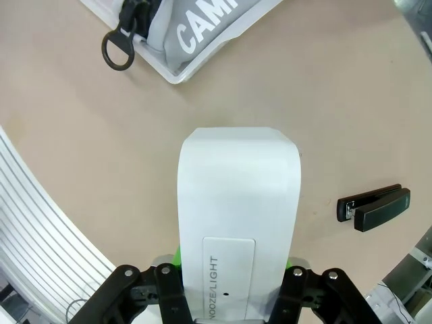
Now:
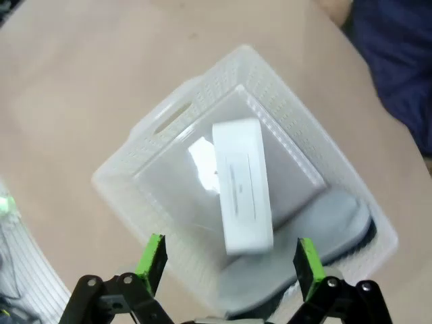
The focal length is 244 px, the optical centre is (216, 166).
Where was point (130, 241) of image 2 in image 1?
[59, 31]
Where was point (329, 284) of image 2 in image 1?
on the gripper
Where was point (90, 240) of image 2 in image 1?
[25, 48]
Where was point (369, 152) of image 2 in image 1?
out of view
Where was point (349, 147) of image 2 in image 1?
out of view
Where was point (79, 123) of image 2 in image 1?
out of view
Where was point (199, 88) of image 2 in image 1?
out of view
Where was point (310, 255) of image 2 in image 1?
on the gripper
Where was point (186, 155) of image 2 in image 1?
out of view
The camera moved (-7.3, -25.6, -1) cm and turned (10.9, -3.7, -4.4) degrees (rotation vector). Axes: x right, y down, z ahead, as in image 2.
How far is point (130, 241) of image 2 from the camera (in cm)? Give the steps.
In image 1: (59, 31)
Lens distortion: too large to triangulate
Estimated depth ≈ 31.3 cm
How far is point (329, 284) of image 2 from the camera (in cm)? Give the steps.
In image 1: it moves with the camera, so can't triangulate
Estimated depth ≈ 9.0 cm
